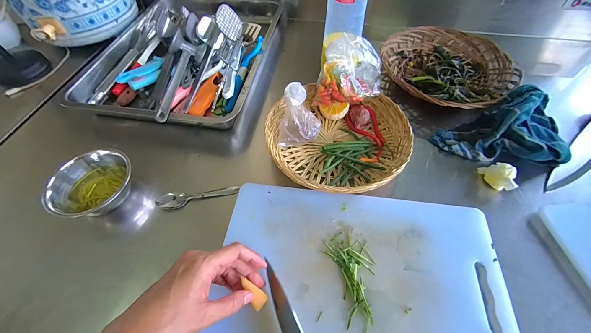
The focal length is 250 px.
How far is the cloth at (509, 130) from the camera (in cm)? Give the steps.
Endpoints: (430, 142), (567, 143)
True span ~ 21.3 cm
Span in the image = sqrt((567 - 430)**2 + (143 - 142)**2) = 137 px
Distance = focal length * true span / span in the image = 250 * 21.3 / 137 = 38.9 cm
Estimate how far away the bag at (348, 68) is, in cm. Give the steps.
Endpoints: (347, 33), (347, 102)
True span ~ 12.1 cm
Span in the image = 102 - 33 = 69 px
Distance = focal length * true span / span in the image = 250 * 12.1 / 69 = 43.8 cm
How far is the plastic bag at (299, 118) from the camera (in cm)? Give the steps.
Endpoints: (299, 81), (290, 146)
True span ~ 10.7 cm
Span in the image = sqrt((299 - 290)**2 + (146 - 81)**2) = 66 px
Distance = focal length * true span / span in the image = 250 * 10.7 / 66 = 40.5 cm
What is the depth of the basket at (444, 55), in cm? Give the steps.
Endpoints: (380, 50), (519, 84)
True span ~ 28.7 cm
Span in the image = sqrt((519 - 380)**2 + (84 - 50)**2) = 143 px
Distance = focal length * true span / span in the image = 250 * 28.7 / 143 = 50.2 cm
